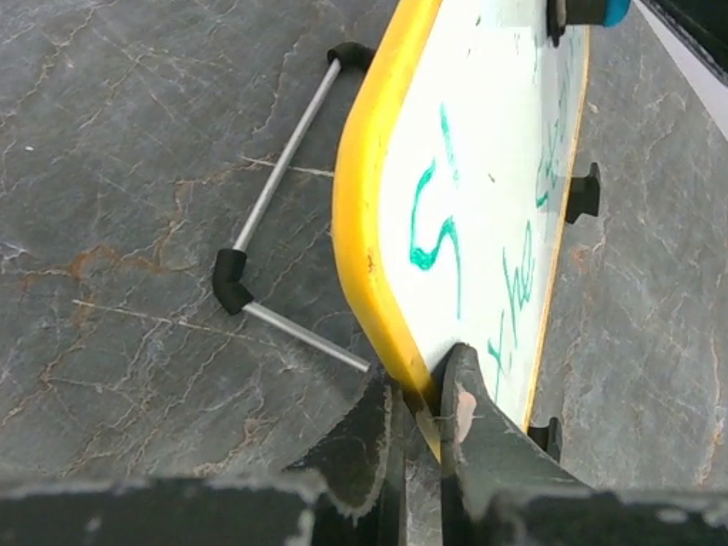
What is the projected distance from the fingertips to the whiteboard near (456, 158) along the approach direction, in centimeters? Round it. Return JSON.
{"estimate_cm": 2}
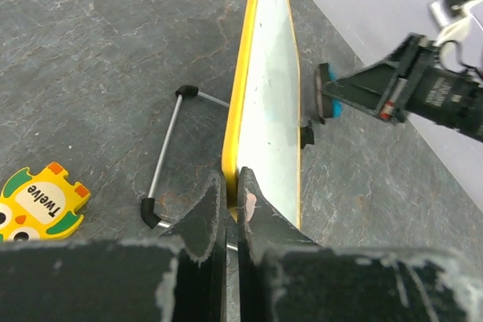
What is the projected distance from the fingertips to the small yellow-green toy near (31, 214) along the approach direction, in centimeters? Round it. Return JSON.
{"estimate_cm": 2}
